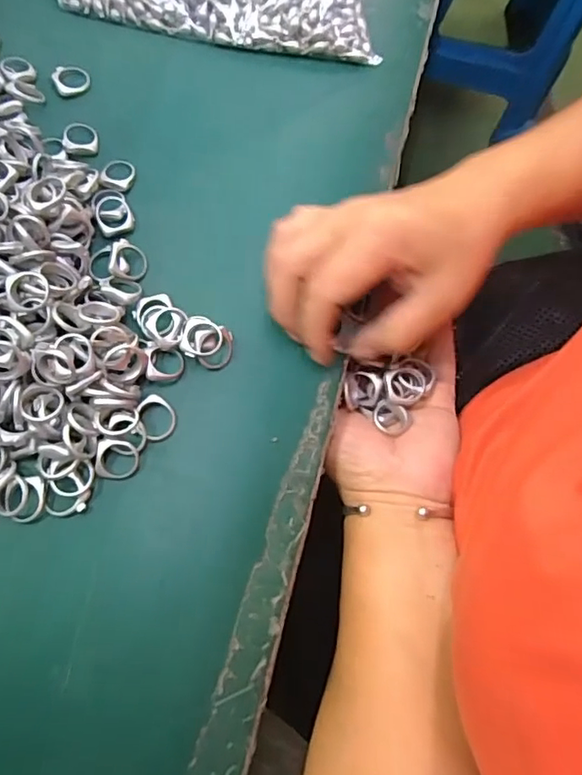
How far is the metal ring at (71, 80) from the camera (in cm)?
35.6
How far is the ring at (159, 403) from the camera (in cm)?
28.1
